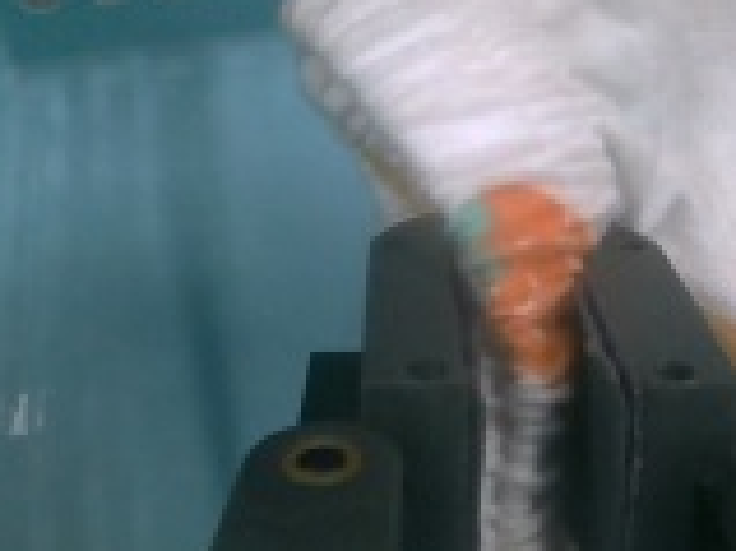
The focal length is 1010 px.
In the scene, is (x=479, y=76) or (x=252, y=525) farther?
(x=479, y=76)

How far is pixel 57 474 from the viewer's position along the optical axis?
0.598ft

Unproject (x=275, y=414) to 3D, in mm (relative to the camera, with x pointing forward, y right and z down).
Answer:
(188, -17, 25)

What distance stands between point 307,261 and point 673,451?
13.8cm

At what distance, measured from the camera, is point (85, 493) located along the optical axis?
0.593 ft

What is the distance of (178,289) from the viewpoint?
20.3cm

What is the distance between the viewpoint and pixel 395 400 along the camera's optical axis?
74mm

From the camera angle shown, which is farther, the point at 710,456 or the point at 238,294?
the point at 238,294

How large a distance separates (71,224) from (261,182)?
0.040m

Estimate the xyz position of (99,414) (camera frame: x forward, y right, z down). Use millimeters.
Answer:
(189, -49, 25)

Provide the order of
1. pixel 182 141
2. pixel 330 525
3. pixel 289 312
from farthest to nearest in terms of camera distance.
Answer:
pixel 182 141 > pixel 289 312 > pixel 330 525

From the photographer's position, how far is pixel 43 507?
0.179m

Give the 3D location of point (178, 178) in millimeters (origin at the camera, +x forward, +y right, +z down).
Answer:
(217, -40, -21)

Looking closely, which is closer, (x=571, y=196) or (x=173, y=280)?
(x=571, y=196)

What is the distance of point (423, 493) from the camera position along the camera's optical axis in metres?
0.076

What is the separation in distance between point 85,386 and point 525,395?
0.124 metres

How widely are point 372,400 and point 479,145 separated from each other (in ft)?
0.101

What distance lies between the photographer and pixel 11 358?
0.638 ft

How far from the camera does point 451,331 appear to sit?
81mm

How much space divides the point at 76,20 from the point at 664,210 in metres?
0.162

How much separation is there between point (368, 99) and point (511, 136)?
1.4 cm

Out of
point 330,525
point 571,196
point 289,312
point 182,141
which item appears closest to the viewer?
point 330,525

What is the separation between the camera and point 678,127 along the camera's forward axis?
107 mm
